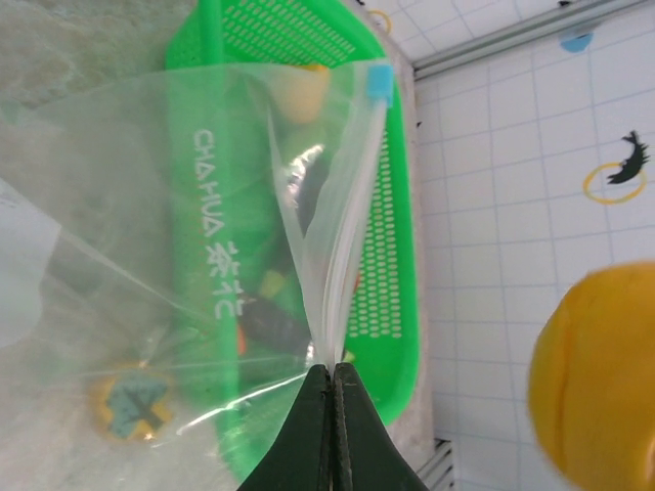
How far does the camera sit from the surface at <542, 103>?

It's 69.7 centimeters away.

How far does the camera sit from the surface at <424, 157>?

It's 81.6 centimeters away.

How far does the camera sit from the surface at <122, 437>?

It's 24.9 centimeters away.

